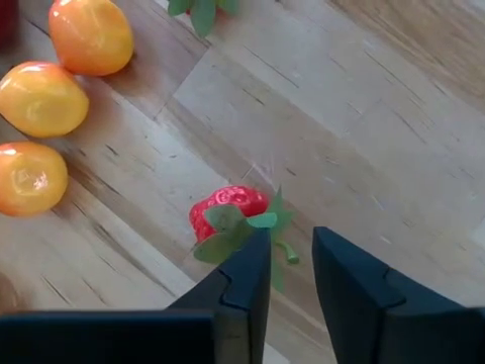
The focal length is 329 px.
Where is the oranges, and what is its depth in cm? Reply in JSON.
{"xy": [39, 98], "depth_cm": 12.6}
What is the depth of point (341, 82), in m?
0.140
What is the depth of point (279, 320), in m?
0.140
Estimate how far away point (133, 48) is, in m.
0.150
